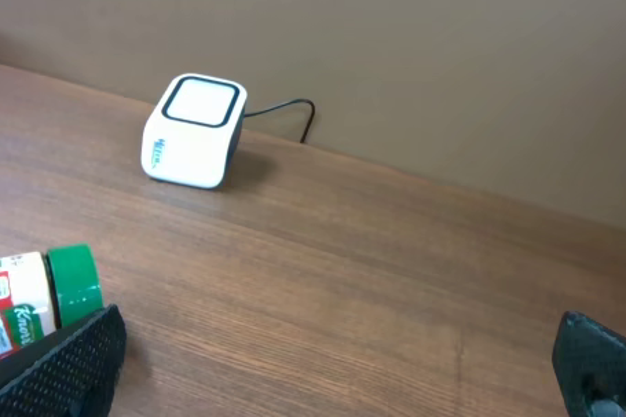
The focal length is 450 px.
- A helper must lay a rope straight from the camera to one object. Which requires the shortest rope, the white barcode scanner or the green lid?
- The green lid
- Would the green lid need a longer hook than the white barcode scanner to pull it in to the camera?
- No
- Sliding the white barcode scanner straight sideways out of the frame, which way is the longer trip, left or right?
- Right
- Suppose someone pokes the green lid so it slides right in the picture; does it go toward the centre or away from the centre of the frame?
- Toward the centre
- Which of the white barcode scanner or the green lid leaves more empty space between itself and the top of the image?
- The green lid
